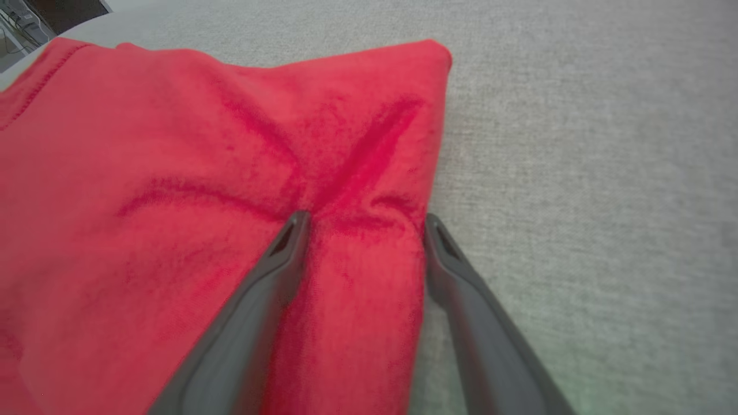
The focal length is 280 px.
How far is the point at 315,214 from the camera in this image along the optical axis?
10.5cm

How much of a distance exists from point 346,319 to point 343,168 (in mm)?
51

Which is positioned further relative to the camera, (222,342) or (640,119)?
(640,119)

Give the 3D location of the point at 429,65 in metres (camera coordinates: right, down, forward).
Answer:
(0.024, -0.052, 0.106)

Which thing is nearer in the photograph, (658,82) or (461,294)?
(461,294)

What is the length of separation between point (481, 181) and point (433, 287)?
43mm

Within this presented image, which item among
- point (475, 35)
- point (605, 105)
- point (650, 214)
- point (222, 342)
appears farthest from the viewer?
point (475, 35)

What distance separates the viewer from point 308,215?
0.101 meters

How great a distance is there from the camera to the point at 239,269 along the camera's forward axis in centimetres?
9.4

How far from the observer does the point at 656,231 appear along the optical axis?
0.082 meters

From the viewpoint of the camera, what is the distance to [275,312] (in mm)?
73

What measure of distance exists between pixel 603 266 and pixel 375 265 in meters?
0.067

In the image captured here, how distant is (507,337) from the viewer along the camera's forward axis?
61 millimetres

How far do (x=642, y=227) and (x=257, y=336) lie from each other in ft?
0.374

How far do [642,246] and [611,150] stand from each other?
37 millimetres

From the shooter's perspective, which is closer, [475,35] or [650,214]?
[650,214]

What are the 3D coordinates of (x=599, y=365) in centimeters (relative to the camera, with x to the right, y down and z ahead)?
(6.0, 4.2, 6.9)

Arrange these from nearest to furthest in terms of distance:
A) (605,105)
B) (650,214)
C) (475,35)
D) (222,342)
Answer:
(222,342) → (650,214) → (605,105) → (475,35)

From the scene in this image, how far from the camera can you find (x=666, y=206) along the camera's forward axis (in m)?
0.085

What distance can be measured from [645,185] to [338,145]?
10.5 centimetres

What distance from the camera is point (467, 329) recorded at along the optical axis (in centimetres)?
6.5

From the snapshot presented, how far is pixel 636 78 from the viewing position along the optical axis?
0.378ft

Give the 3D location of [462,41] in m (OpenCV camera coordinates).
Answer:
(0.052, -0.087, 0.150)
